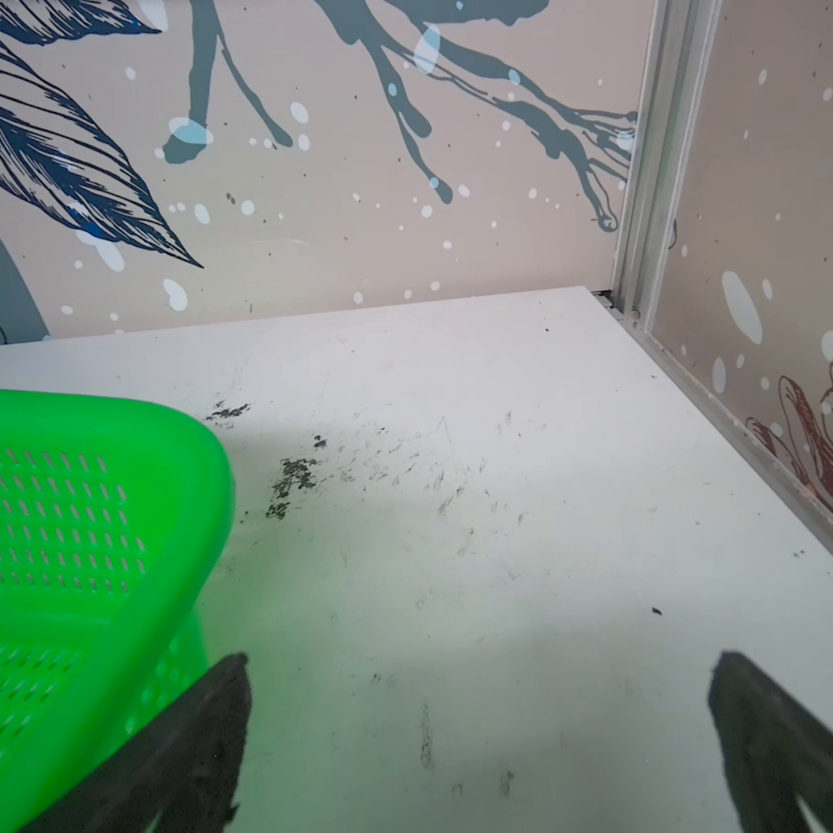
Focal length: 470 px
how far sideways is the green basket near (26, 522) from the tool tip
Reply in plain English.

Best guess: 195 millimeters to the left.

